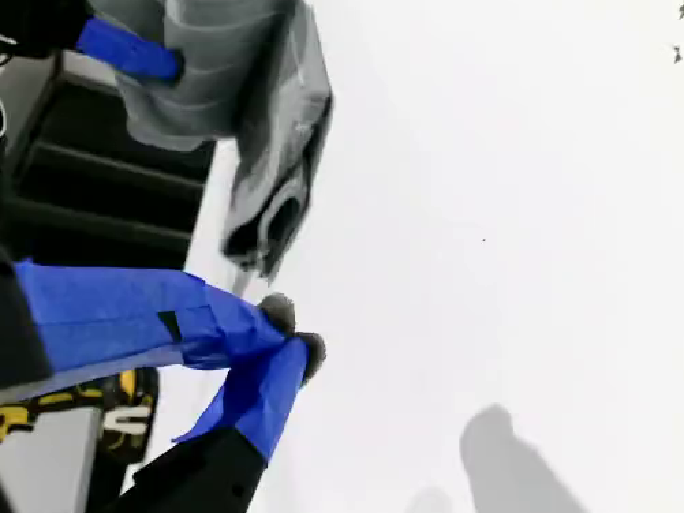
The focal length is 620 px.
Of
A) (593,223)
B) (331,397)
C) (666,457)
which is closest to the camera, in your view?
(666,457)

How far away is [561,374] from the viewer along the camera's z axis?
0.437 ft

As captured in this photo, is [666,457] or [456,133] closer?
[666,457]

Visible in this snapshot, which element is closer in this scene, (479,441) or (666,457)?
(666,457)

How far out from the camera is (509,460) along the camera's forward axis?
14.2 cm

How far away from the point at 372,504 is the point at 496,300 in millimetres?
84

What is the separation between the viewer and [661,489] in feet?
0.347

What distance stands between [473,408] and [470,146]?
7.9 cm

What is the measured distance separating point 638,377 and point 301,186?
0.227 metres

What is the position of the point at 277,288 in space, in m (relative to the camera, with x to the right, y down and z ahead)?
(-0.035, 0.018, 0.336)

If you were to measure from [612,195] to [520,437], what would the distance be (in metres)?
0.058

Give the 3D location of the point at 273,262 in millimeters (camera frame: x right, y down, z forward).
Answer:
(-39, 4, 350)

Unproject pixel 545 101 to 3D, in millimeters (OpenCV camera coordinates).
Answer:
(52, -40, 159)

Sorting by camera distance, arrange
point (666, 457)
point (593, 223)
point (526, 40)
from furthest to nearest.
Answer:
point (526, 40) > point (593, 223) > point (666, 457)

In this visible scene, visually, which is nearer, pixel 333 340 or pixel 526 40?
pixel 526 40

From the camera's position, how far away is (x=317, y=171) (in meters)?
0.315

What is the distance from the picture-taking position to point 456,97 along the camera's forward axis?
7.96 inches

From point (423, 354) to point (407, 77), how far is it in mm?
112

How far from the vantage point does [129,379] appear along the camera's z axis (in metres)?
0.728

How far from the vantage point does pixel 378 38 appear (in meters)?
0.278

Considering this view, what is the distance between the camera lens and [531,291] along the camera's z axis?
0.148 meters

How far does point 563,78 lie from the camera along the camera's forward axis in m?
0.155

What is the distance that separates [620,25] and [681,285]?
6.4 cm
